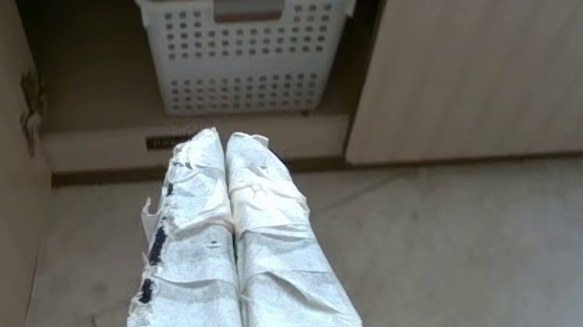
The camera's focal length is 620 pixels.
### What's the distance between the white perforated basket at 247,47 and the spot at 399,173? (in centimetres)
30.1 cm

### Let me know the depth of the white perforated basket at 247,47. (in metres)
0.754 m

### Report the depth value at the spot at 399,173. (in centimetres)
91.6 cm

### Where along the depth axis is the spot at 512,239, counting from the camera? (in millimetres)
865 mm

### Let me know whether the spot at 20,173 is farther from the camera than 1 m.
no

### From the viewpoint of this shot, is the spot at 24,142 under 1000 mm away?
yes

